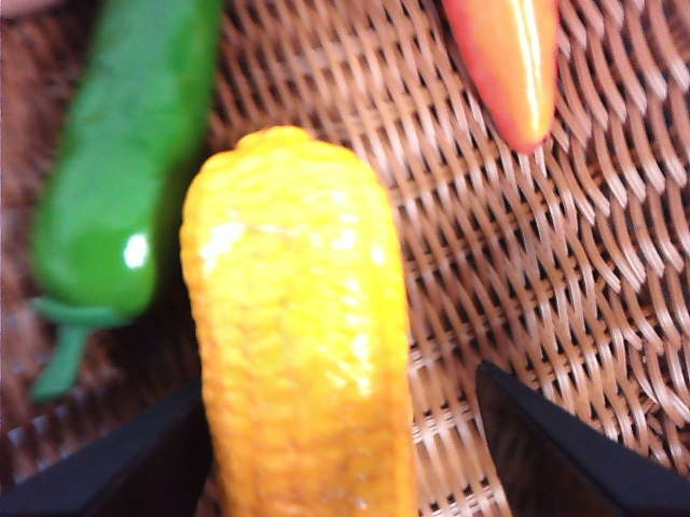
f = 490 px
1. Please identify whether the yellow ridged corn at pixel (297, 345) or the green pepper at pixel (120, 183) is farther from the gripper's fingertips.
the green pepper
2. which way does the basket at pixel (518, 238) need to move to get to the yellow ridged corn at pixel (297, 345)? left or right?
left
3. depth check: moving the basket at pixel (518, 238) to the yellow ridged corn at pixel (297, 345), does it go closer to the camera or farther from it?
closer
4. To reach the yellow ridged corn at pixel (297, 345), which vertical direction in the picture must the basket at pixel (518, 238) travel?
down
